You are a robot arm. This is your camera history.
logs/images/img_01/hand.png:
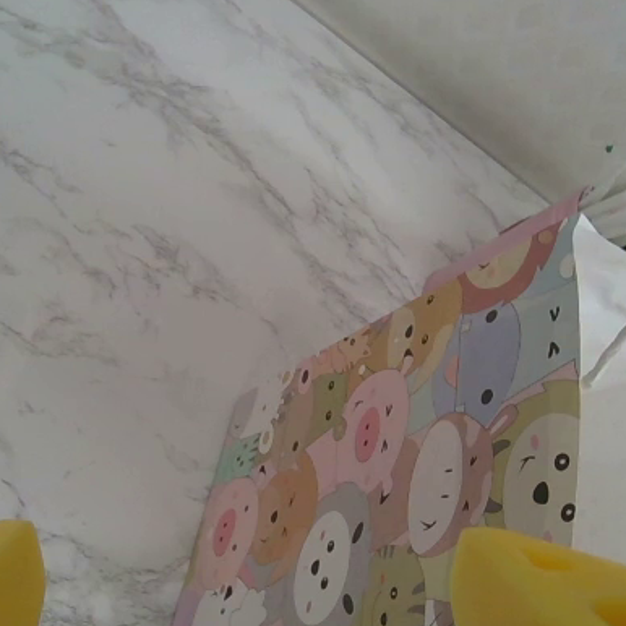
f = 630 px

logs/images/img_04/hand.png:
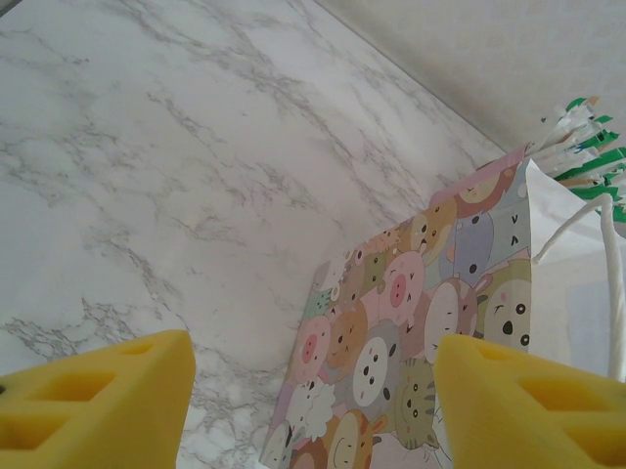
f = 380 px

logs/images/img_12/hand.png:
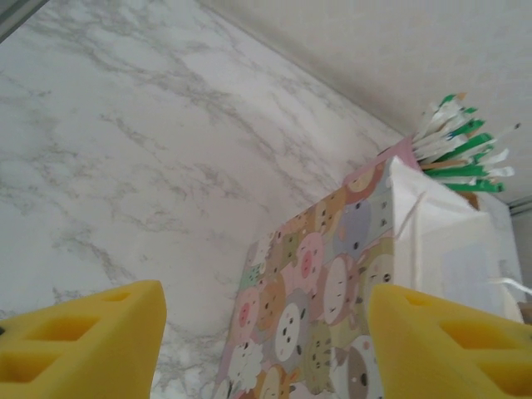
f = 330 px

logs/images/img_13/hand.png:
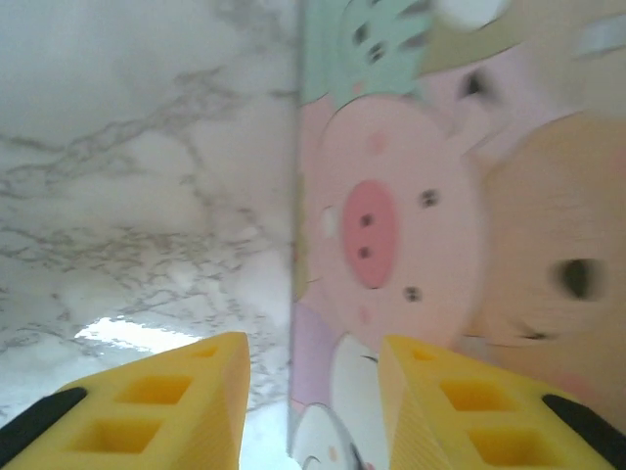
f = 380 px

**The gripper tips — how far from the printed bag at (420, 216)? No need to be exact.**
Around 42 millimetres.

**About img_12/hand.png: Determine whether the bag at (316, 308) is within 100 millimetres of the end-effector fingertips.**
No.

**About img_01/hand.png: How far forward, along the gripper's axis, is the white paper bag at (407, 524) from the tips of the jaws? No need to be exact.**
Around 114 millimetres.

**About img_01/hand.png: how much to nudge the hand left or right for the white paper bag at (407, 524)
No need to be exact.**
Right: 61 millimetres.

